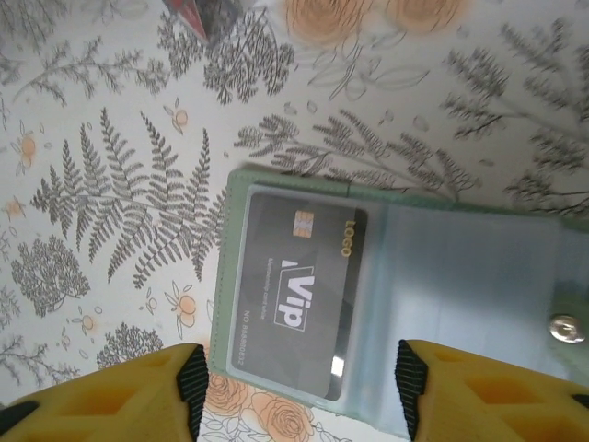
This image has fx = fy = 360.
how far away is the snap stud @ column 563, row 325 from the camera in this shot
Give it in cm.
12.2 cm.
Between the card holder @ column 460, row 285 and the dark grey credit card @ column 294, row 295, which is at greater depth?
The dark grey credit card.
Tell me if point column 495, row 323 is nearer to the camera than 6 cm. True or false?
False.
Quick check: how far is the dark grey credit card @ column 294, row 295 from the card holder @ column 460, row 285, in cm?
6.9 cm.
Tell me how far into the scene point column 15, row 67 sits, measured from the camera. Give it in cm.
23.3 cm.
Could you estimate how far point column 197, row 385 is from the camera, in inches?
3.4 in.
